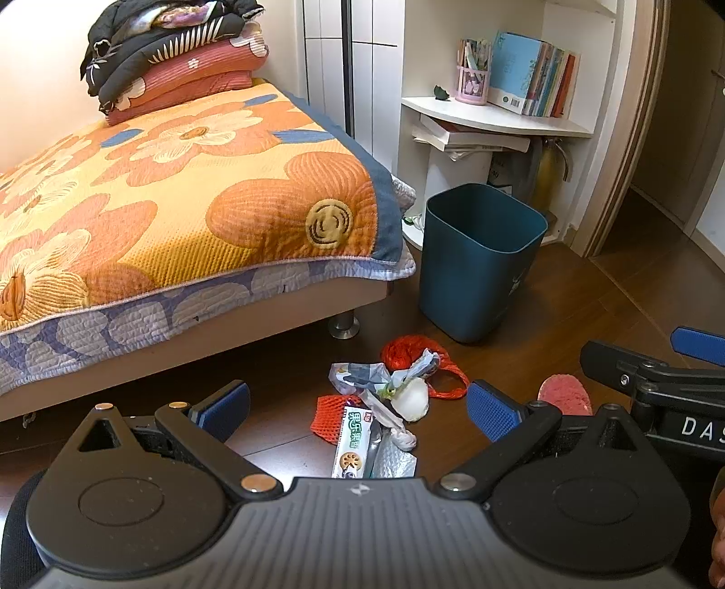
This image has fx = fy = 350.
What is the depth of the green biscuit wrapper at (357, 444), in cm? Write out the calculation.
Physical span ≈ 5.6 cm
Edge pixels: (338, 441), (371, 447)
Apparent span = √((371 − 338)² + (447 − 441)²) = 34 px
Distance from the camera = focal length × physical span ÷ apparent span = 350 × 5.6 ÷ 34 = 57.6 cm
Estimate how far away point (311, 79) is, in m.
1.354
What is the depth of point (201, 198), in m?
0.446
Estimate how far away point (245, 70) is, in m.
1.010
